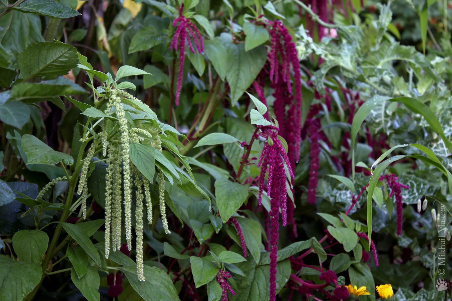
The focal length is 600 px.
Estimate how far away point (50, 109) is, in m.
1.53
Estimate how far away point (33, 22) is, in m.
1.36
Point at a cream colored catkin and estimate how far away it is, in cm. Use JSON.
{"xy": [108, 202], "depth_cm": 100.7}
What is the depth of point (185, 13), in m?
1.33
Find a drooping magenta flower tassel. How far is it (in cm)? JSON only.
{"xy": [182, 41], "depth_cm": 128.7}
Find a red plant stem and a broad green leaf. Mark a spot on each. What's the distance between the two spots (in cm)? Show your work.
Red plant stem: pixel (246, 154), depth ~ 119.0 cm
Broad green leaf: pixel (241, 65), depth ~ 139.1 cm
Gap in the image plane ~ 20.7 cm
Depth gap = 139.1 - 119.0 = 20.1 cm
Distance = sqrt(gap in the image plane**2 + depth gap**2) = sqrt(20.7**2 + 20.1**2) = 28.9 cm
